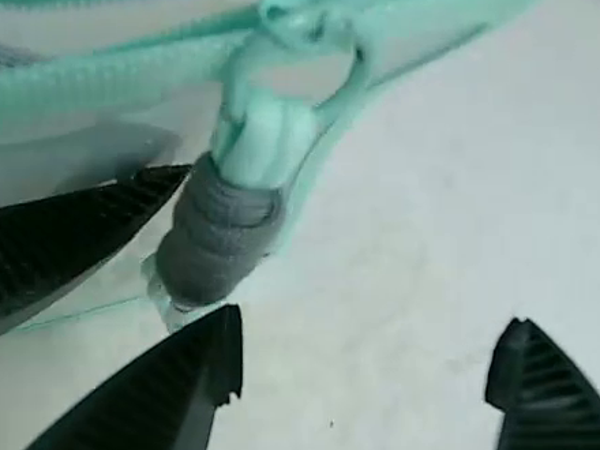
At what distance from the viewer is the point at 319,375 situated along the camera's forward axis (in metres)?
0.28

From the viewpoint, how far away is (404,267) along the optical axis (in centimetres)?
31.4

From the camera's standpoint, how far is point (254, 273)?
0.972 feet

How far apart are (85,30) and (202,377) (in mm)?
279

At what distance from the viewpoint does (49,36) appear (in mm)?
328

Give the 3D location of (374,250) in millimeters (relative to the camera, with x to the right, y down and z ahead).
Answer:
(38, 13, 315)

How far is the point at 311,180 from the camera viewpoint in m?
0.32

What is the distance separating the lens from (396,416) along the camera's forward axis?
283mm

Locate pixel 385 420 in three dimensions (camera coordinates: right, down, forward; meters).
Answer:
(0.039, 0.090, 0.281)

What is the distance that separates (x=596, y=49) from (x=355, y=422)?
28.7 cm

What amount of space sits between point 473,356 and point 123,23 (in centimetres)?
25.7

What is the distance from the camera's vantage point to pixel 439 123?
0.35 metres

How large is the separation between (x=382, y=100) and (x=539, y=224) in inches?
4.35

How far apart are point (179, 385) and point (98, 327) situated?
7.15 inches

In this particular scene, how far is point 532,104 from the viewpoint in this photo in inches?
14.68

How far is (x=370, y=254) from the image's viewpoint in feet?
1.03

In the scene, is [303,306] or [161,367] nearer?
[161,367]

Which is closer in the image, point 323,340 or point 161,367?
point 161,367

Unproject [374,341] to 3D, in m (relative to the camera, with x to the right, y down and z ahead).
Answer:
(0.036, 0.056, 0.295)

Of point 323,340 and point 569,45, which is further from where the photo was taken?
point 569,45

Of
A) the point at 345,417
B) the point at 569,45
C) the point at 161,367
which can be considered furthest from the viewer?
the point at 569,45

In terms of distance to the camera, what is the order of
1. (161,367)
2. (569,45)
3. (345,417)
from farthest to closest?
(569,45) > (345,417) > (161,367)

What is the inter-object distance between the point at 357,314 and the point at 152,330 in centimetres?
9.8
